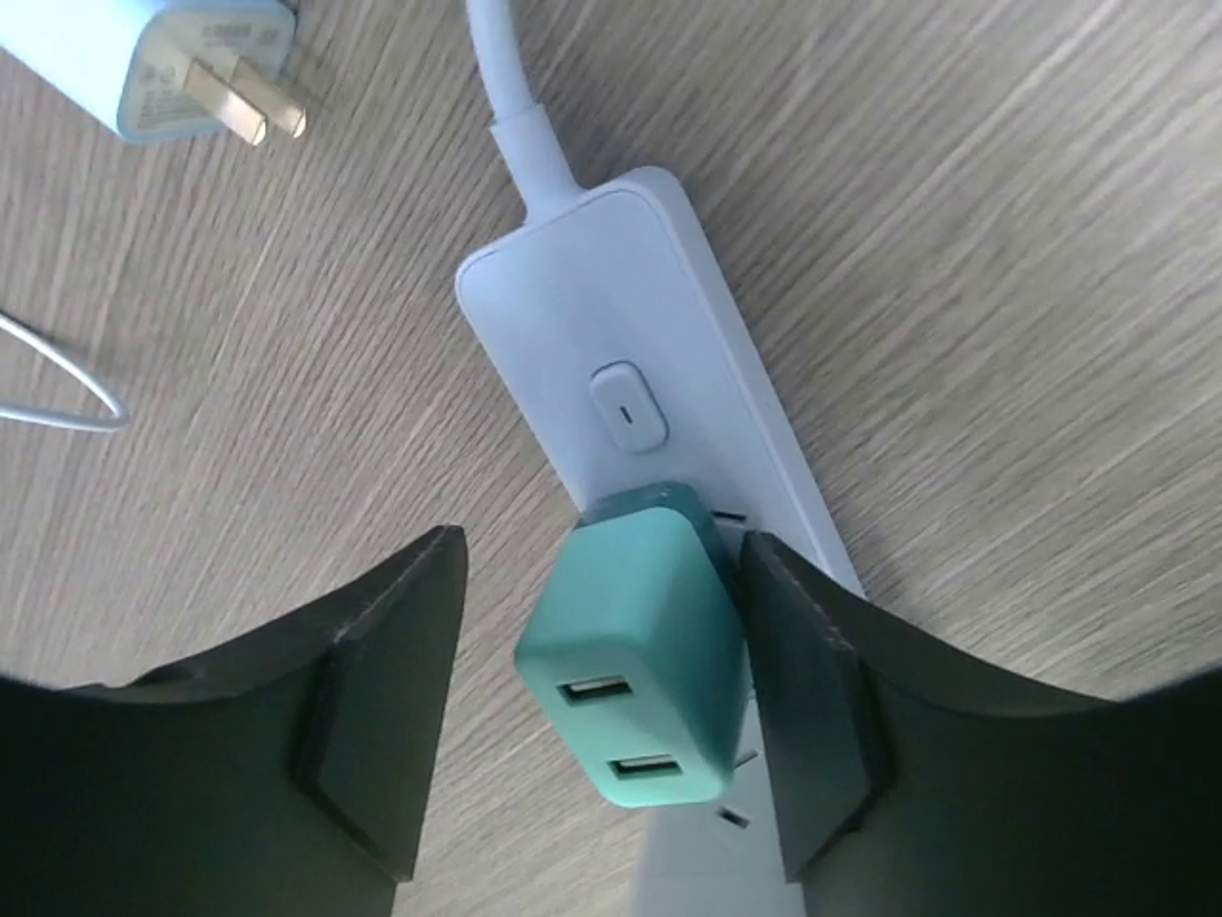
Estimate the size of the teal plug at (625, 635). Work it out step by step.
Physical size ≈ 5.1 cm
Edge pixels: (594, 518), (671, 802)
Size in the image = √((671 − 594)² + (802 − 518)²) = 294 px
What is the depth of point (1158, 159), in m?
0.13
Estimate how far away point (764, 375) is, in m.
0.15
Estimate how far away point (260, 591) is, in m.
0.24
